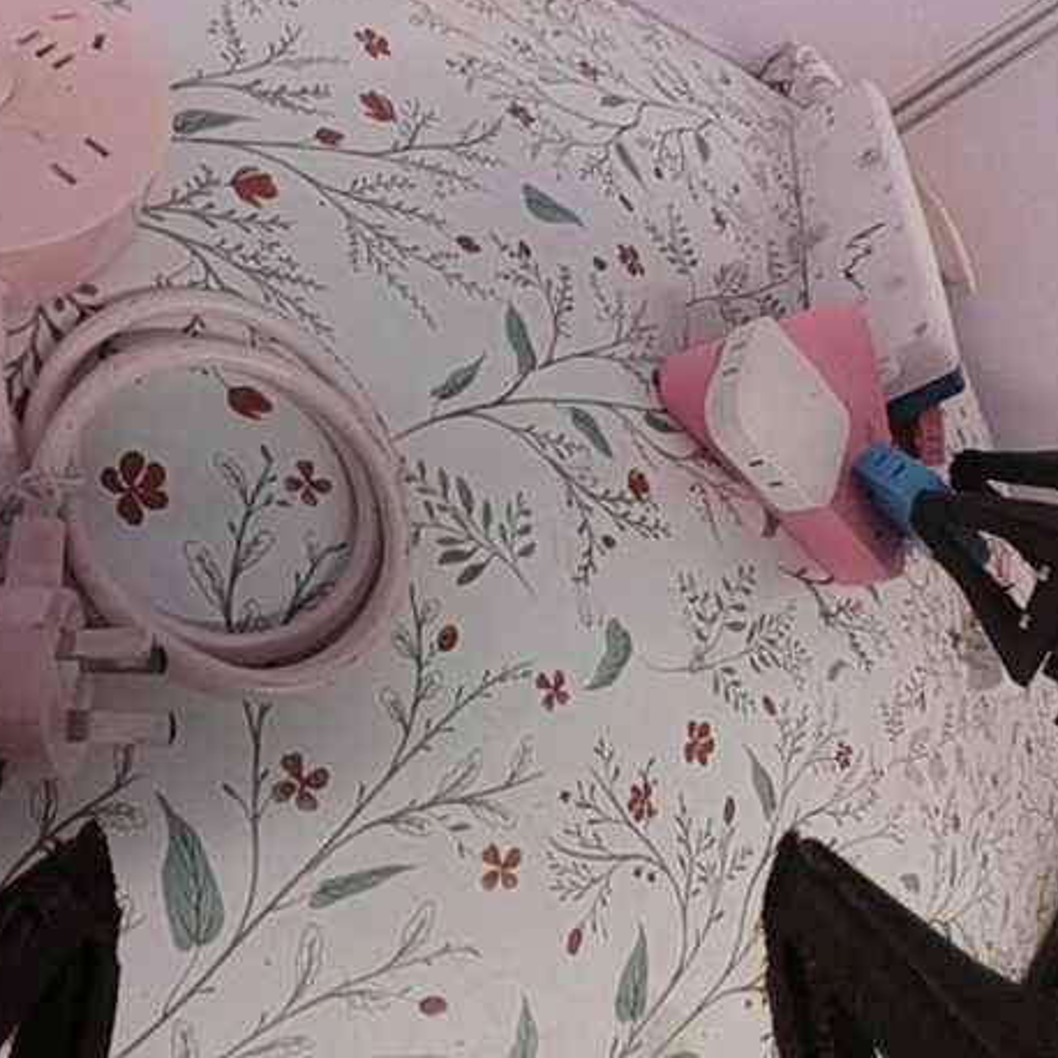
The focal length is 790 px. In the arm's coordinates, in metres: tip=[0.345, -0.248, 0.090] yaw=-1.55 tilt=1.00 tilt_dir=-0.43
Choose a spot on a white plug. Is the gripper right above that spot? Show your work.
White plug: at (33, 652)
Spot straight below the gripper: (228, 856)
Error right in the picture ≈ -0.049 m
Error up in the picture ≈ 0.034 m
Picture right, in the arm's axes = (cos(yaw), sin(yaw)) = (cos(-1.55), sin(-1.55)) = (0.021, -1.000)
Picture up, in the arm's axes = (-sin(yaw), cos(yaw)) = (1.000, 0.021)
Move = error right * picture right + error up * picture up = -0.049 * (0.021, -1.000) + 0.034 * (1.000, 0.021) = (0.033, 0.050) m
Goal = tip + move = (0.345, -0.248) + (0.033, 0.050) = (0.378, -0.198) m
Length of the move = sqrt(0.033^2 + 0.050^2) = 0.060 m
Lined up (within 0.02 m)? 0.060 >= 0.02, so no
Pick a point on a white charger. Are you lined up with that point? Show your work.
White charger: at (777, 421)
Spot straight below the gripper: (228, 856)
Error right in the picture ≈ 0.180 m
Error up in the picture ≈ 0.144 m
Picture right, in the arm's axes = (cos(yaw), sin(yaw)) = (cos(-1.55), sin(-1.55)) = (0.021, -1.000)
Picture up, in the arm's axes = (-sin(yaw), cos(yaw)) = (1.000, 0.021)
Move = error right * picture right + error up * picture up = 0.180 * (0.021, -1.000) + 0.144 * (1.000, 0.021) = (0.148, -0.177) m
Goal = tip + move = (0.345, -0.248) + (0.148, -0.177) = (0.493, -0.425) m
Length of the move = sqrt(0.148^2 + (-0.177)^2) = 0.231 m
Lined up (within 0.02 m)? 0.231 >= 0.02, so no
